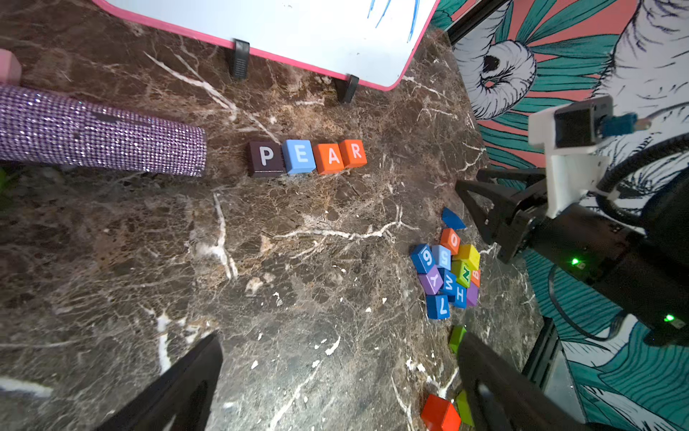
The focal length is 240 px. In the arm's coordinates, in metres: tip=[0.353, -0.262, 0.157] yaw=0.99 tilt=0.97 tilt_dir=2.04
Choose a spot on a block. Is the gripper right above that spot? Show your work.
Block: pixel (330, 158)
Where the gripper would land: (242, 321)
Error right in the image ≈ 0.074 m
Error up in the image ≈ 0.160 m
Image right, in the arm's axes = (cos(yaw), sin(yaw)) = (cos(0.99), sin(0.99)) = (0.549, 0.836)
Image up, in the arm's axes = (-sin(yaw), cos(yaw)) = (-0.836, 0.549)
Move = error right · image right + error up · image up = 0.074 · (0.549, 0.836) + 0.160 · (-0.836, 0.549) = (-0.093, 0.150) m
Goal = tip + move = (0.353, -0.262) + (-0.093, 0.150) = (0.260, -0.112) m
Length of the move = √((-0.093)² + 0.150²) = 0.176 m
Lined up (within 0.02 m)? 0.176 ≥ 0.02, so no
